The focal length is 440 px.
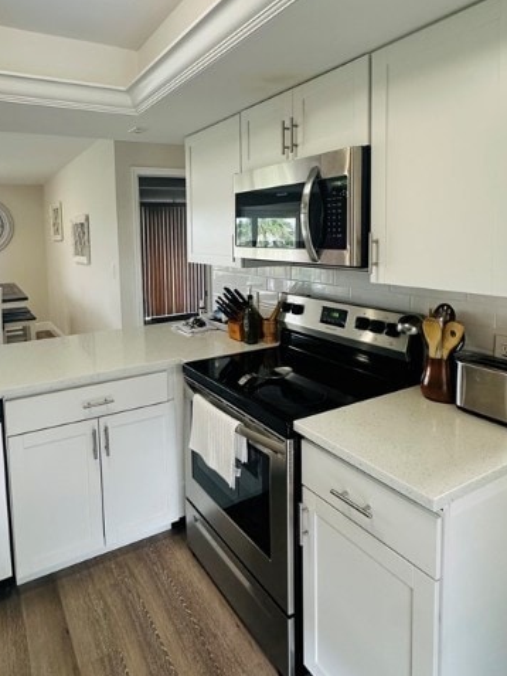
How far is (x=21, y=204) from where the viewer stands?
6729 millimetres

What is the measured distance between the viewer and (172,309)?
184 inches

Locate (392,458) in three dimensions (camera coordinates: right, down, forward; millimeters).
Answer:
(359, 305, 1300)

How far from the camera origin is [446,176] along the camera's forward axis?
136cm

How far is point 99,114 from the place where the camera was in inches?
78.1

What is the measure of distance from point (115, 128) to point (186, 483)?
1.98 m

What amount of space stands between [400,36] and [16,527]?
2.40 meters

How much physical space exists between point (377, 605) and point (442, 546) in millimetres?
321

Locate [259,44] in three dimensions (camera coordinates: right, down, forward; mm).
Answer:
(23, -997, 1352)

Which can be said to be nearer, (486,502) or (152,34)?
(486,502)

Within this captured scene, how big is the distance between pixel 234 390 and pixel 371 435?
1.82ft

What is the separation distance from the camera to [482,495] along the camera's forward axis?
126cm

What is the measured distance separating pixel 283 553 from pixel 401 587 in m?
0.44

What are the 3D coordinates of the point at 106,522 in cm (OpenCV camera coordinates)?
(-70, 84, 213)

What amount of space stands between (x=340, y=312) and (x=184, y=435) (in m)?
0.98

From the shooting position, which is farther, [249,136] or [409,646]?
[249,136]

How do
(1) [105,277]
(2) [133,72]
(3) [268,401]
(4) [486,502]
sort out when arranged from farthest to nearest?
(1) [105,277]
(2) [133,72]
(3) [268,401]
(4) [486,502]

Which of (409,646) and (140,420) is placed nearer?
(409,646)

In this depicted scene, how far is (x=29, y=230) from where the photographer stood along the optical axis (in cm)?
685

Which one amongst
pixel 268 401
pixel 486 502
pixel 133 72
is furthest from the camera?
pixel 133 72

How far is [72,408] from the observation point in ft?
6.25

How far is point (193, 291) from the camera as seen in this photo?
4.81 m

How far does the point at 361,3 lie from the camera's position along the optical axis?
45.3 inches
